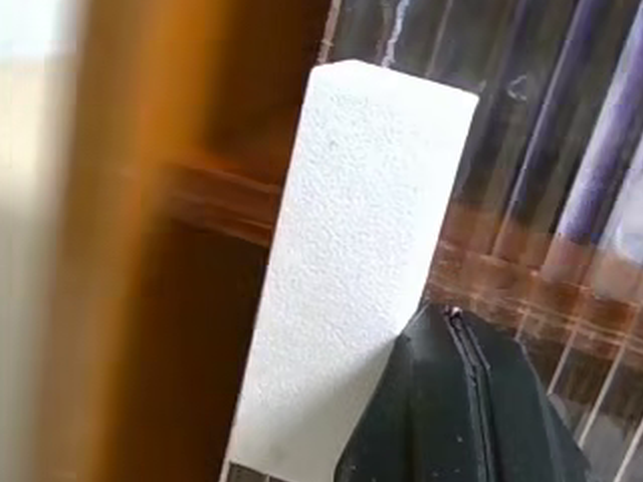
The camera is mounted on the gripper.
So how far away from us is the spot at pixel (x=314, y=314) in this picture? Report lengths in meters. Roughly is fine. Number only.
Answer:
0.10
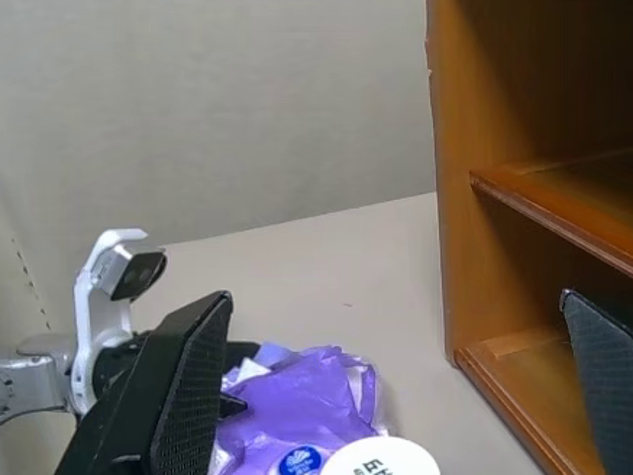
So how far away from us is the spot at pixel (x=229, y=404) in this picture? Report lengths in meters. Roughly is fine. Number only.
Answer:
0.33
